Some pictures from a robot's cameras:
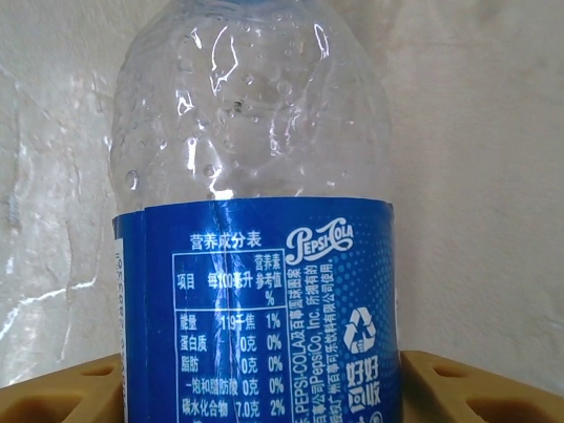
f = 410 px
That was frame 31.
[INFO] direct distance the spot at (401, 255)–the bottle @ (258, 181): 3.6 inches.
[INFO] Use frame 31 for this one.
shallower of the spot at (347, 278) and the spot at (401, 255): The spot at (347, 278).
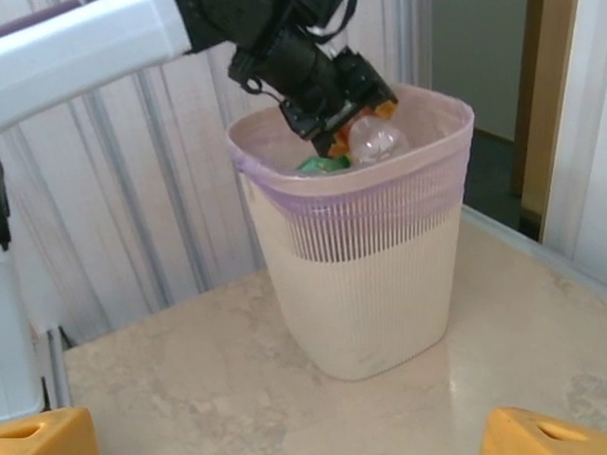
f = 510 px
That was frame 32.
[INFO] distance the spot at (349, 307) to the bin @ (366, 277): 1.8 inches.
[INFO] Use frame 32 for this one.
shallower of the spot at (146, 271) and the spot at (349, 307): The spot at (349, 307).
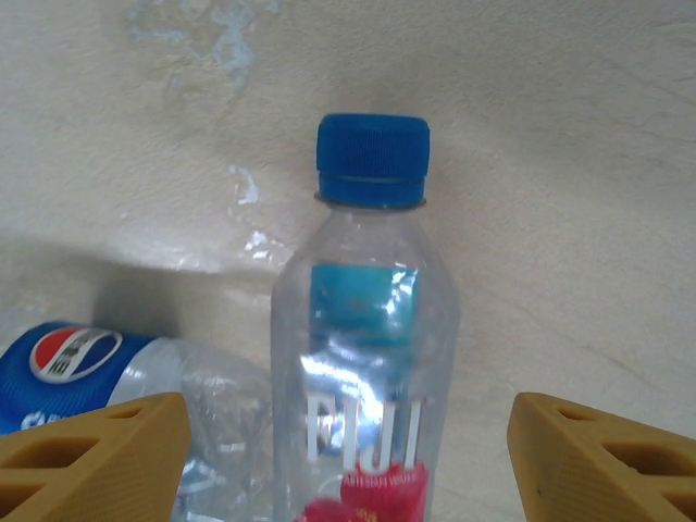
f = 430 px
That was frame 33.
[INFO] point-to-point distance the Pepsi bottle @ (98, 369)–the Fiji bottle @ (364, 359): 3.5 inches.
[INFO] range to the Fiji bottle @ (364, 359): 4.5 inches.
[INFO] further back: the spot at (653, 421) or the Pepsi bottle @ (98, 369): The spot at (653, 421).
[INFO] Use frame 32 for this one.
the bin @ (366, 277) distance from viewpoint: 21.5 inches.
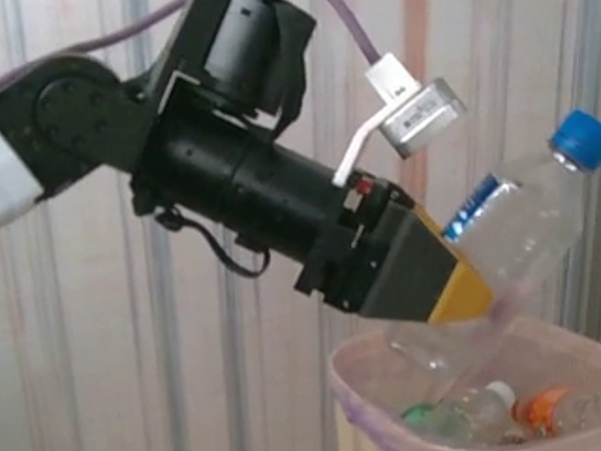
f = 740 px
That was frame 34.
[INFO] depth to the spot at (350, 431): 24.4 inches.
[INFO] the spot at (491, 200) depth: 15.5 inches.
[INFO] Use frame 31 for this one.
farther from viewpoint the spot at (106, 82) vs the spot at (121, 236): The spot at (106, 82).
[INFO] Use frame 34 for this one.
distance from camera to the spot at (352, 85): 32.4 inches.
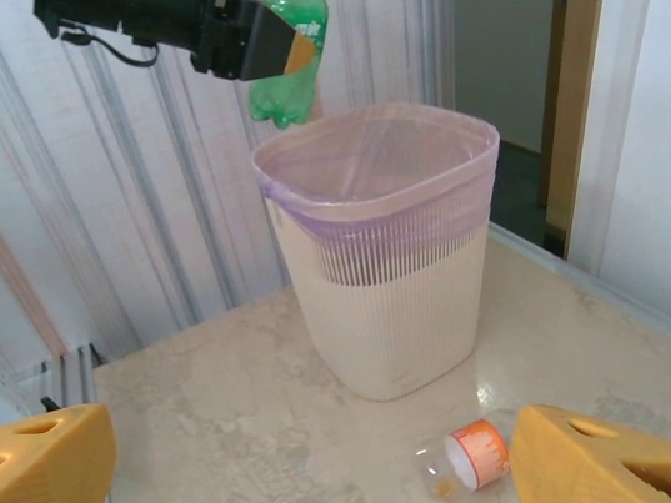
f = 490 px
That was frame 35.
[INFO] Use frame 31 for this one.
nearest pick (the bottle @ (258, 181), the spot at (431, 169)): The bottle @ (258, 181).
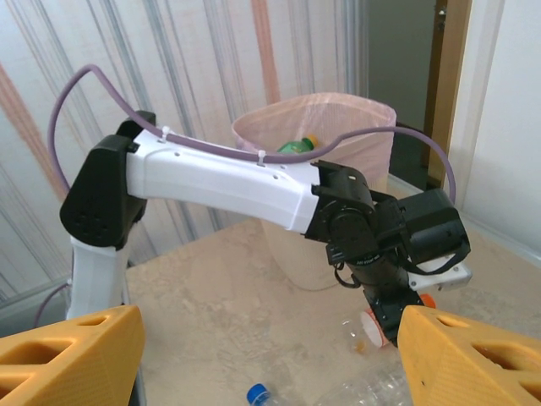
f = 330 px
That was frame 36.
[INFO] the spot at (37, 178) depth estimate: 27.0 inches.
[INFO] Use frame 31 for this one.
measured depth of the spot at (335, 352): 2.4 inches.
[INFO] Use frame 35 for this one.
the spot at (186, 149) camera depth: 29.6 inches.
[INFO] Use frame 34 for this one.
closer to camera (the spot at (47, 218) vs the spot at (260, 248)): The spot at (260, 248).
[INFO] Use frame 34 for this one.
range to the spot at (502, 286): 15.8 inches.
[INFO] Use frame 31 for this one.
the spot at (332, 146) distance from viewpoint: 2.8 inches.
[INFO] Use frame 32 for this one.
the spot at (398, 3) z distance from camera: 34.0 inches.
